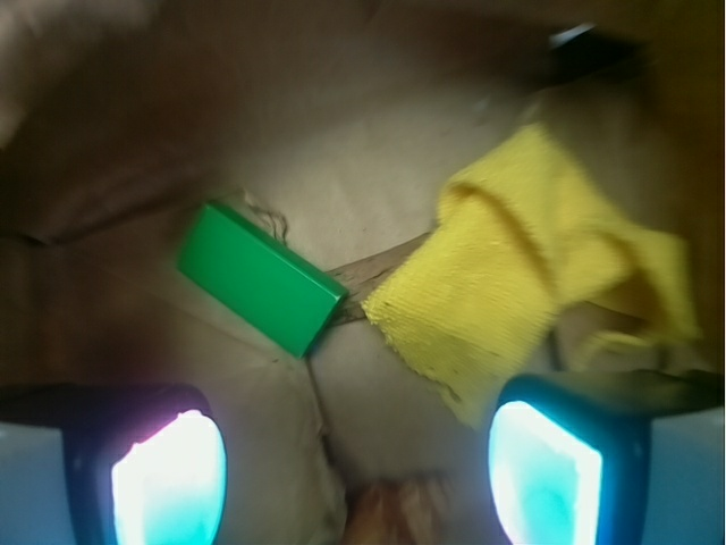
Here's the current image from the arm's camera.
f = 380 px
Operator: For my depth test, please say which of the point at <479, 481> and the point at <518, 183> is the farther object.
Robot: The point at <479, 481>
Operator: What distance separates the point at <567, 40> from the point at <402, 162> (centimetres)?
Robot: 8.7 centimeters
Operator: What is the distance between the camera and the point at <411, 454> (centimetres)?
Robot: 15.9 centimeters
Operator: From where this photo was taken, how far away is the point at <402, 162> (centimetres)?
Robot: 16.4 centimeters
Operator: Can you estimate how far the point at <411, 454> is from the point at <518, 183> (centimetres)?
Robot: 11.8 centimeters
